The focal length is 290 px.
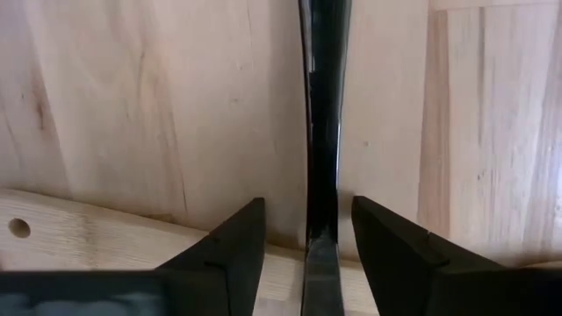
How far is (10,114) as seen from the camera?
101mm

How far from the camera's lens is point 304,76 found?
94 millimetres

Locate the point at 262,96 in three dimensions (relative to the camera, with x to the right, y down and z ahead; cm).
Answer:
(-0.8, -2.2, 10.1)

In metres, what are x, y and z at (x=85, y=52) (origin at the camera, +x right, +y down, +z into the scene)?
(-0.069, -0.036, 0.097)

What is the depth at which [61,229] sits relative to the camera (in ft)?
0.353

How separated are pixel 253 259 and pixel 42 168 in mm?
89

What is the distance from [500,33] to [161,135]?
125 mm

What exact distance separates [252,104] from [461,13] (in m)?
0.078

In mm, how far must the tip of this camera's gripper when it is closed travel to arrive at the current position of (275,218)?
15

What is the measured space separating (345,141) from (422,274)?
0.054 metres

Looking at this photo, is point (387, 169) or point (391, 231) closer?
point (391, 231)

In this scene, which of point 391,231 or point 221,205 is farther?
point 221,205

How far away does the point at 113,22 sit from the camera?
0.311 feet

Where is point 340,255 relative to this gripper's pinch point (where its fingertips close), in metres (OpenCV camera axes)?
(0.010, 0.019, 0.000)

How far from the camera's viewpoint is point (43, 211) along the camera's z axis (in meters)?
0.106

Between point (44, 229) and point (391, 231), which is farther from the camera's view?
point (44, 229)

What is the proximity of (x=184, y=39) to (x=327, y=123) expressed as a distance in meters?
0.056

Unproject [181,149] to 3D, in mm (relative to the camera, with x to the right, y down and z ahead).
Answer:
(-39, -3, 105)

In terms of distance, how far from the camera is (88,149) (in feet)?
0.342

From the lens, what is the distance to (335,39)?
88 mm

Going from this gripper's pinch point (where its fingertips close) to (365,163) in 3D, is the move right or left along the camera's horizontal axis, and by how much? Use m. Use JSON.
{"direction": "right", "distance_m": 0.019}

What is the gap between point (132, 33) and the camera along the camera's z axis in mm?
96

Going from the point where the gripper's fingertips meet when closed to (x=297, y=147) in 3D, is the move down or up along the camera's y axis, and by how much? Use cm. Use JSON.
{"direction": "up", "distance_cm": 2.2}

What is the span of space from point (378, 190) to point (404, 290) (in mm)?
45

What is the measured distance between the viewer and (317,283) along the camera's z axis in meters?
0.102
